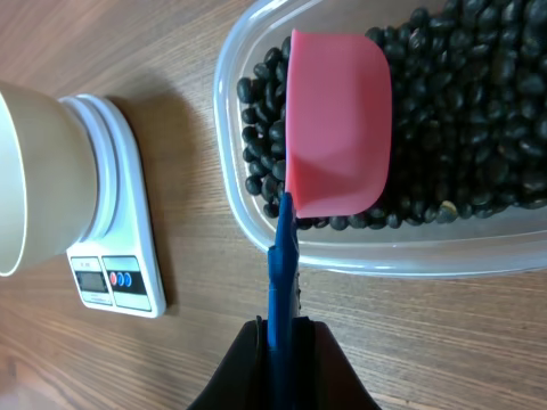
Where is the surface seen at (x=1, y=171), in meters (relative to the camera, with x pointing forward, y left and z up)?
(0.383, 0.276, 0.034)

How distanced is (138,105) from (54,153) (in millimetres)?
91

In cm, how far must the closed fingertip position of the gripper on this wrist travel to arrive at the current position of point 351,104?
7.9

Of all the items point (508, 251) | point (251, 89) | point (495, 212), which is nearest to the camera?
point (508, 251)

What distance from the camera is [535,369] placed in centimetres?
17.1

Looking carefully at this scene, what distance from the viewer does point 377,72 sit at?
130mm

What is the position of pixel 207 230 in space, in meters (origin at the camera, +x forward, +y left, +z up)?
(0.306, 0.053, -0.021)

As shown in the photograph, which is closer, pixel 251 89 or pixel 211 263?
pixel 251 89

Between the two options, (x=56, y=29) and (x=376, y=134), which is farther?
(x=56, y=29)

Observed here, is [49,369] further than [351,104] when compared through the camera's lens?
Yes

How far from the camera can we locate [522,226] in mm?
135

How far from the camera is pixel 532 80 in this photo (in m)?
0.133

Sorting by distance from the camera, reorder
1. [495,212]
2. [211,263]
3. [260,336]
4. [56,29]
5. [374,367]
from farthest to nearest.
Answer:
[56,29] → [211,263] → [374,367] → [495,212] → [260,336]

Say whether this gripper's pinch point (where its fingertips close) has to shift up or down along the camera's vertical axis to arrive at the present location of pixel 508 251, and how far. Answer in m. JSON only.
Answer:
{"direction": "up", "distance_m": 0.021}

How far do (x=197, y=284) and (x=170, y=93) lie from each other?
0.538 ft

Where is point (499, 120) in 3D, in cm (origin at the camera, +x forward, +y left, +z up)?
(14.3, -9.1, 3.4)

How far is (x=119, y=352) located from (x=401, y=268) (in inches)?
15.63

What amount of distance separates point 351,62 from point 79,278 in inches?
15.96

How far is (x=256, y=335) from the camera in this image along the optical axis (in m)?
0.082

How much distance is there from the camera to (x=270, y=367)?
0.244ft

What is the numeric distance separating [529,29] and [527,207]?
66 millimetres

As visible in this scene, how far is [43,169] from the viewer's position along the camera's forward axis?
10.81 inches

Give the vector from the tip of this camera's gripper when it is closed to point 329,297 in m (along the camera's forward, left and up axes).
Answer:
(0.144, -0.033, -0.026)

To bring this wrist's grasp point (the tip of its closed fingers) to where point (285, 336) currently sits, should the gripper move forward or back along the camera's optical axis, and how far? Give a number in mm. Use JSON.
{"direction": "back", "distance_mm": 18}

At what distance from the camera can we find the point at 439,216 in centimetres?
14.9

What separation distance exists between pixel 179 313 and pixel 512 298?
10.68 inches

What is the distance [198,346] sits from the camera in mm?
333
